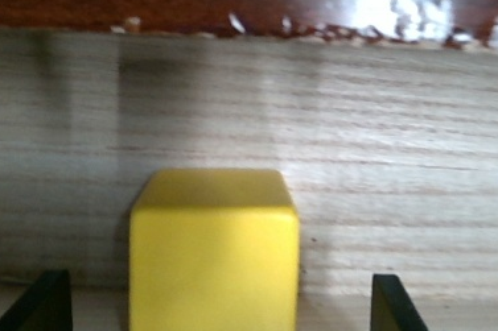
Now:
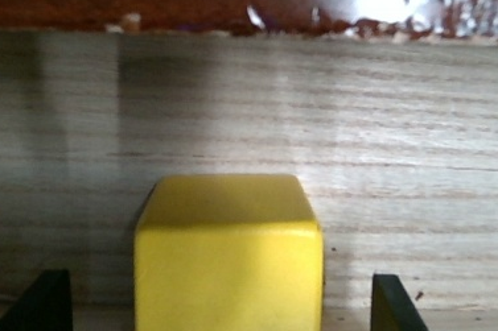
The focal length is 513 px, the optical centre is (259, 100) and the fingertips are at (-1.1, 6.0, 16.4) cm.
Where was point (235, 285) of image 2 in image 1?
[220, 263]
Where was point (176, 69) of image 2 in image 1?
[171, 70]
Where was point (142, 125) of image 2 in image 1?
[139, 122]
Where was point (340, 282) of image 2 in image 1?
[319, 271]
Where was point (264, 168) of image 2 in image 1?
[251, 163]
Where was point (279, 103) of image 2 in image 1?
[265, 104]
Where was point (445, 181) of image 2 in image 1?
[417, 178]
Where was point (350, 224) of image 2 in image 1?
[329, 217]
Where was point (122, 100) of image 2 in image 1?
[121, 99]
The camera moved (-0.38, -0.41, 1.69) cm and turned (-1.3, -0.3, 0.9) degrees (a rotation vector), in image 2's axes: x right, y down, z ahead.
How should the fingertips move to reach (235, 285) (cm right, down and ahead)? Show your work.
In image 1: (220, 263)
Lens distortion: small
Without the rotation = (220, 263) rotated by (1.3, 0.3, -0.9) degrees = (225, 251)
Shift in y = 251 − 285 = -34 px
Pixels from centre = 251 − 100 = 151 px
Depth = (focal length × move down − pixels from centre × move ahead) ÷ shift = (513 × (-0.41) − 151 × 1.69) ÷ (-34) = (-210.33 − 255.19) ÷ (-34) = -465.52 ÷ (-34) = 13.7 cm
Right of the camera = (x − centre x) × depth ÷ focal length = (235 − 259) × 13.7 ÷ 513 = -0.6 cm
Down from the camera = (y − centre y) × depth ÷ focal length = (285 − 100) × 13.7 ÷ 513 = 4.9 cm
Offset = (right, down, depth) − fingertips = (-0.6, 4.9, 13.7) − (-1.1, 6.0, 16.4) = (0.5, -1.1, -2.7) cm
Would the fingertips close on that exact spot? maybe
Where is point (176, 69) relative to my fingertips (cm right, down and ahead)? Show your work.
In image 1: (171, 70)
Lens distortion: small
Without the rotation = (171, 70) rotated by (1.3, 0.3, -0.9) degrees = (173, 60)
Shift in y = 60 − 69 = -9 px, too small to triangulate
Depth by eye ≈ 17.4 cm
Right of the camera = (x − centre x) × depth ÷ focal length = (176 − 259) × 17.4 ÷ 513 = -2.8 cm
Down from the camera = (y − centre y) × depth ÷ focal length = (69 − 100) × 17.4 ÷ 513 = -1.1 cm
Offset = (right, down, depth) − fingertips = (-2.8, -1.1, 17.4) − (-1.1, 6.0, 16.4) = (-1.7, -7.1, 1.0) cm
Would the fingertips close on that exact spot? no
